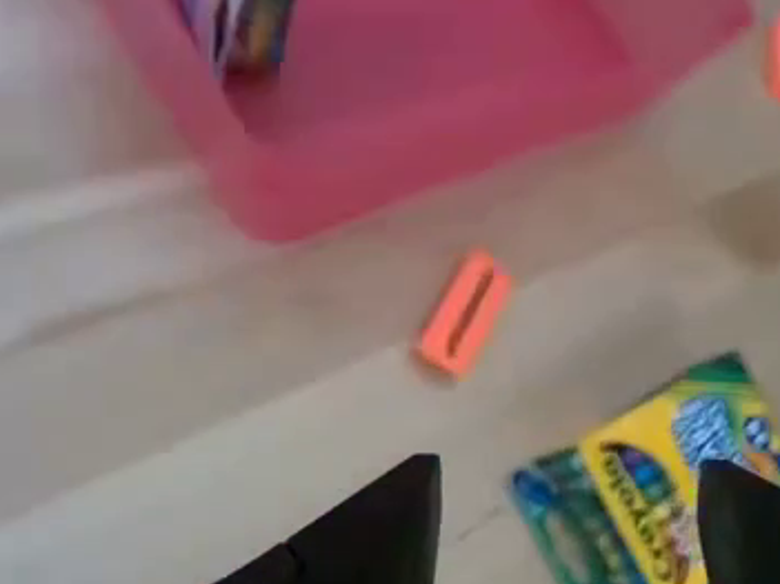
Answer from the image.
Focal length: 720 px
How far laterally do the gripper fingers have to travel to be aligned with the pink tray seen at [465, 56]? Tell me briefly.
1.1 inches to the left.
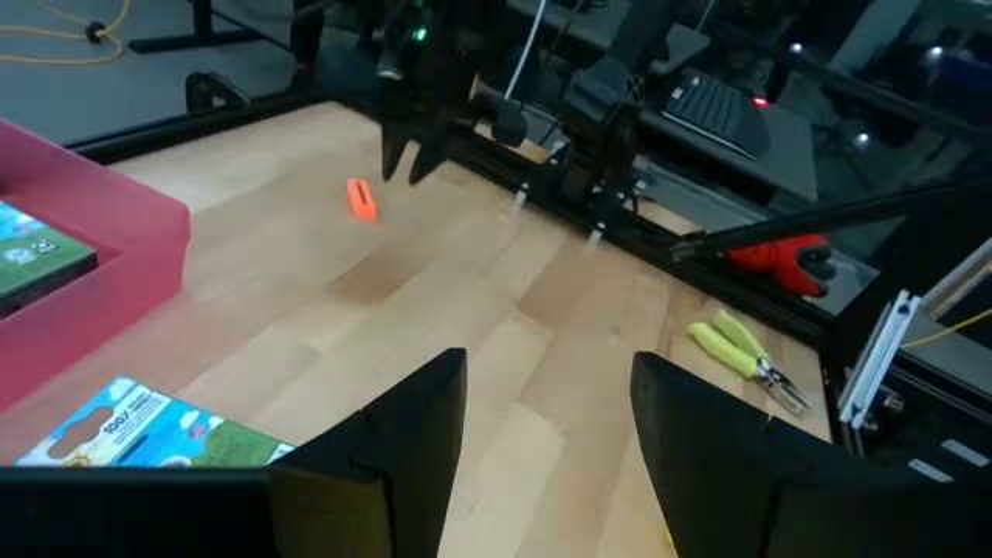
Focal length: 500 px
How far laterally do the gripper fingers have to travel to be aligned with the pink tray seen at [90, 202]? Tell me briefly.
12.6 inches to the left.
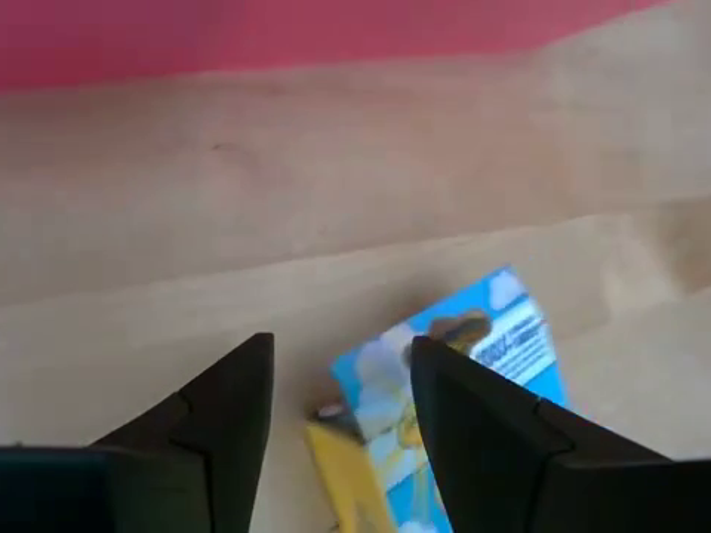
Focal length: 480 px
How far laterally do the gripper fingers have to travel to be aligned with the box seen at [488, 320]? Tell me briefly.
1.4 inches to the right.
